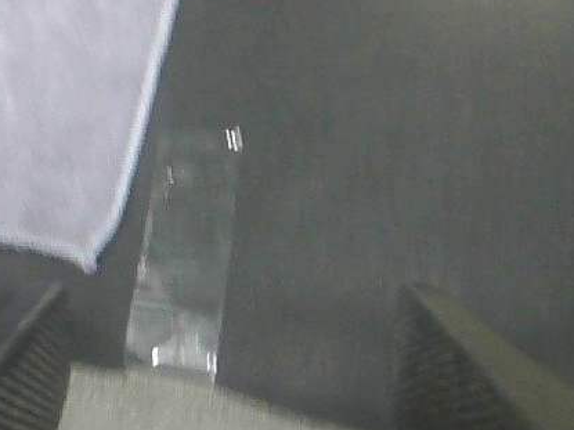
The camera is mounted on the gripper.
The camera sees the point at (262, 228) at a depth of 0.354 m.
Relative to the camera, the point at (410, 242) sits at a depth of 0.355 m.
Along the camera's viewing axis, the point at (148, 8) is 0.401 m out.
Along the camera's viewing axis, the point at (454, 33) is 0.402 m out.
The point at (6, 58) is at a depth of 0.385 m.
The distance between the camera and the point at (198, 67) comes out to 0.388 m.
